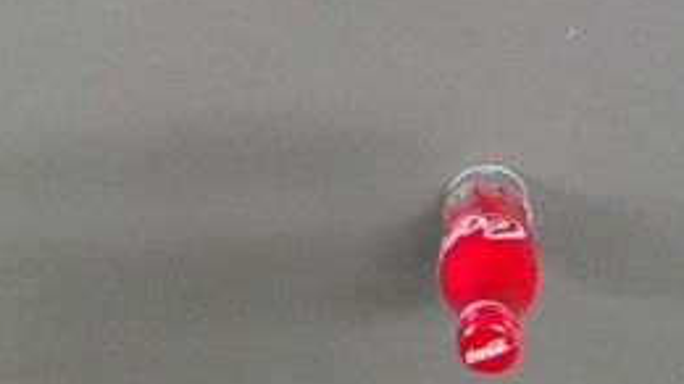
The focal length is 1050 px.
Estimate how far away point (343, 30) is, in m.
0.609
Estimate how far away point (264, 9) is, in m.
0.609
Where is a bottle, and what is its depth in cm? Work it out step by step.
Position in the image: (488, 264)
Edges: (440, 270), (537, 270)
Size in pixels = 537 - 440 = 97 px
True size ~ 5.2 cm
Distance from the camera = focal length * true size / size in pixels = 1050 * 5.2 / 97 = 56.3 cm
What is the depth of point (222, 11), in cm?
61.2
